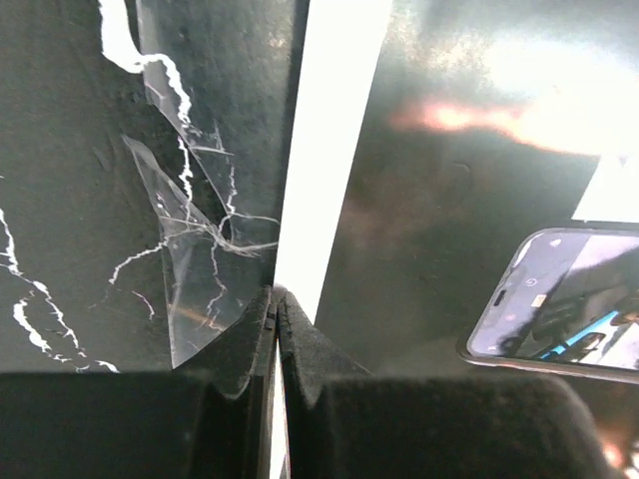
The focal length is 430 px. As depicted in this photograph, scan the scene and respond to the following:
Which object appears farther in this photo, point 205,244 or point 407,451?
point 205,244

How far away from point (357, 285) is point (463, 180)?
0.050 meters

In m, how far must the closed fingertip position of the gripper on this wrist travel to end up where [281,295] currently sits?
0.015

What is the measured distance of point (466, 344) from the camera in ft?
0.615

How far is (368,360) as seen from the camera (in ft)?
0.610

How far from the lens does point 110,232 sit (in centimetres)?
11.7

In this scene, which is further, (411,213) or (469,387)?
(411,213)

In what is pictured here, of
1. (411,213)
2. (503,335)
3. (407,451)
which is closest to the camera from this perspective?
(407,451)

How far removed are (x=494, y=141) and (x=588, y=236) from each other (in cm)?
5.8

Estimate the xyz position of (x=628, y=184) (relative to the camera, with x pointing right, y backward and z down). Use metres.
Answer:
(0.096, -0.142, -0.017)

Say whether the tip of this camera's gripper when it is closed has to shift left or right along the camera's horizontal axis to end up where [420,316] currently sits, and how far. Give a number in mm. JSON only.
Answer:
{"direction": "right", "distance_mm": 54}

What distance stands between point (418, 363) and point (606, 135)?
0.370ft

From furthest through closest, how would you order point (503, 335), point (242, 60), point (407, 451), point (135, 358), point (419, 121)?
point (503, 335) → point (135, 358) → point (419, 121) → point (242, 60) → point (407, 451)

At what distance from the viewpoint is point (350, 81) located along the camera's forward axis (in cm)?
10.4

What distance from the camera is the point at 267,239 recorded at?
0.132 metres

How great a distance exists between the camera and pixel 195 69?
94mm

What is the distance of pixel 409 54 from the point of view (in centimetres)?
10.3

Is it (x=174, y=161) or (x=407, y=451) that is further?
(x=174, y=161)

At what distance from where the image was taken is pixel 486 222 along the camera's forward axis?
0.470 ft

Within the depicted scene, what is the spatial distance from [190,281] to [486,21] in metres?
0.108

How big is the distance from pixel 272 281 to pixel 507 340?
0.357 feet

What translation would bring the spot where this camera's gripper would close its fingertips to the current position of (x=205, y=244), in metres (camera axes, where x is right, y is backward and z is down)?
(-0.020, 0.020, -0.018)

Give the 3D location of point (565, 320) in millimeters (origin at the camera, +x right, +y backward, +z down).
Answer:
(100, -183, 33)

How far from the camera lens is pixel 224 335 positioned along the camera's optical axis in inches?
3.85

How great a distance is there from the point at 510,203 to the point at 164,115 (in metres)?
0.106

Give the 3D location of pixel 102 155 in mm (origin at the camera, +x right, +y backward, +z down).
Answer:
(-53, -101, -21)

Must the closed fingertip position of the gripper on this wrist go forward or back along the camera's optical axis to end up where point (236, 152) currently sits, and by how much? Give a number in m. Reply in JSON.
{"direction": "back", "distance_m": 0.039}
